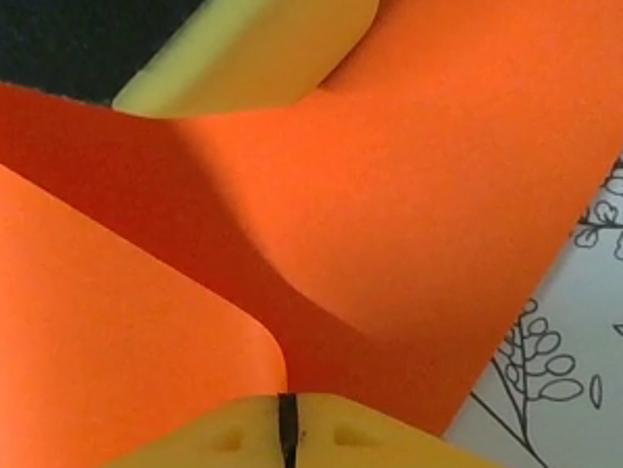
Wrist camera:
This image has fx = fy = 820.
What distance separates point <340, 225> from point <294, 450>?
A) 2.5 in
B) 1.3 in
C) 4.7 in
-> B
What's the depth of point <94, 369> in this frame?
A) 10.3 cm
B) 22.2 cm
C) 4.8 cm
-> A
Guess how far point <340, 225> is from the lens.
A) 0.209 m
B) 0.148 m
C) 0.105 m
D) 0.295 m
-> C
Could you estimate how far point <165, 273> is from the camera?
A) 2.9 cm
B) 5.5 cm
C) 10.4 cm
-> C
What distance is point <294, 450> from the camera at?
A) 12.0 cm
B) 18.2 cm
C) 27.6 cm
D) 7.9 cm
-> D
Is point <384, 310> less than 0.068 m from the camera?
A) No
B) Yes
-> A
